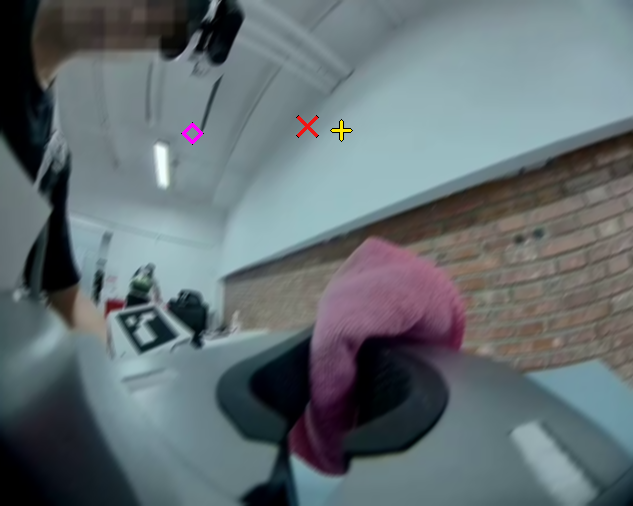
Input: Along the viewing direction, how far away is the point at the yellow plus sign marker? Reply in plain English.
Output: The distance from the camera to the point at the yellow plus sign marker is 100 centimeters.
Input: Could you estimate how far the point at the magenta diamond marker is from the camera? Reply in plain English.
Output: Measured from the camera, the point at the magenta diamond marker is 212 centimeters away.
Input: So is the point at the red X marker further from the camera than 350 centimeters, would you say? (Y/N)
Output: N
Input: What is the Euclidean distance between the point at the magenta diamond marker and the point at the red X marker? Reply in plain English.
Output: The segment joining the point at the magenta diamond marker and the point at the red X marker has a length of 209 centimeters.
